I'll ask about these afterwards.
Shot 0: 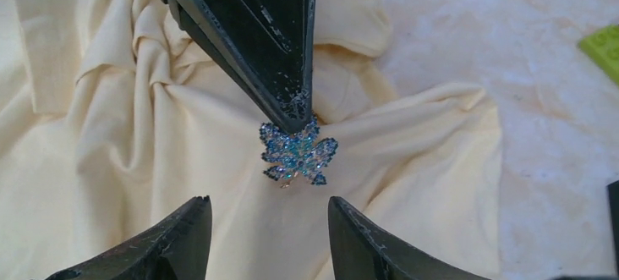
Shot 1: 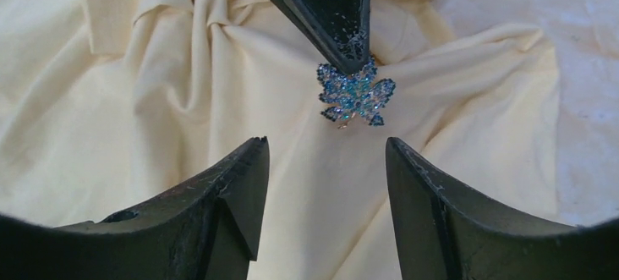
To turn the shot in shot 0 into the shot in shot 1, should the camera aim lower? Yes.
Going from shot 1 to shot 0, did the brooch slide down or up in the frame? Down.
